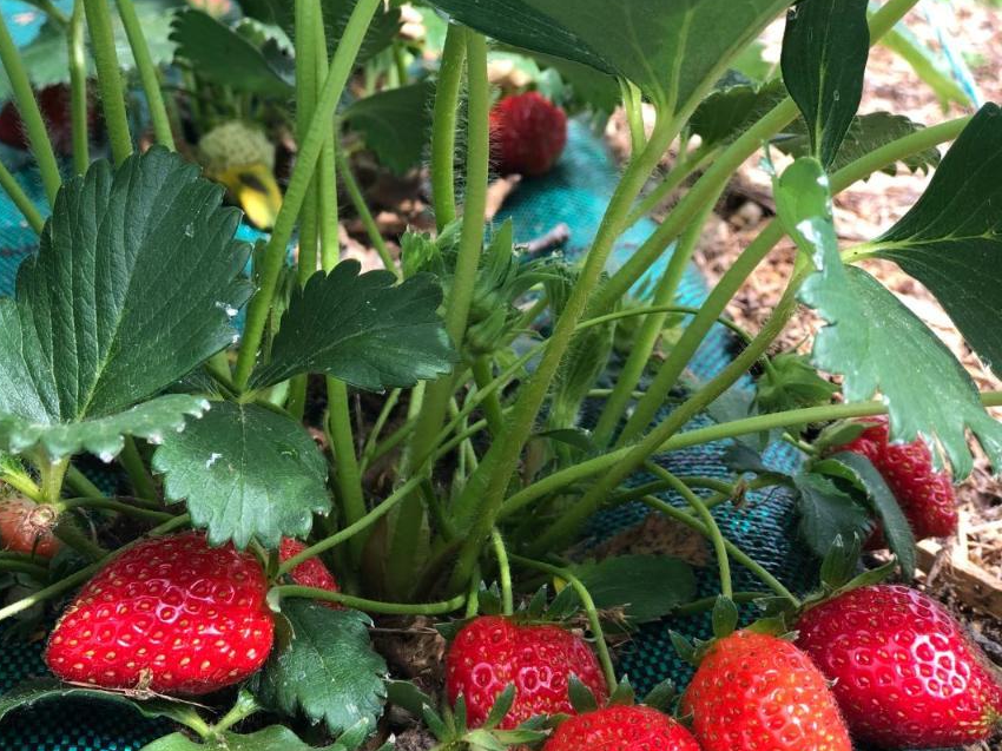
The distance from the point at (973, 166) to the green stalk at pixel (453, 292) is 9.7 cm.
The distance from the point at (551, 706) to the green leaf at pixel (45, 440) is 12.4 cm.
The distance from the point at (878, 676) to the point at (986, 229) is 9.1 cm.
